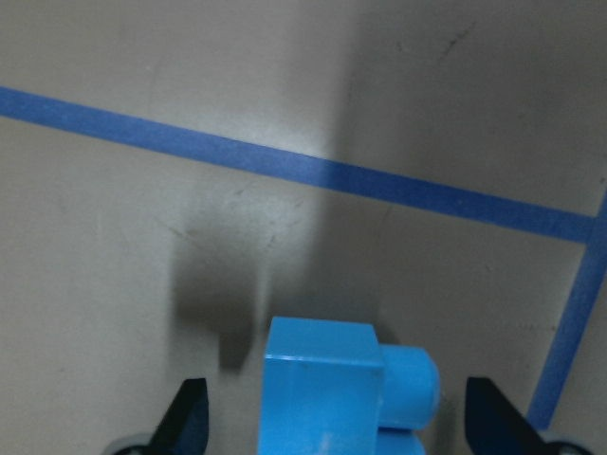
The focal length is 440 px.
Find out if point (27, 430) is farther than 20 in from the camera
Nope.
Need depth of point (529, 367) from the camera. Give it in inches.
6.6 in.
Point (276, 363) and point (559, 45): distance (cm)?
13.8 cm.
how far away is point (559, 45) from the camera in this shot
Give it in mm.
144 mm.
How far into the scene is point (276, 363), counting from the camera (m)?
0.134 m.
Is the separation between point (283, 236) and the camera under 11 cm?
Nope.
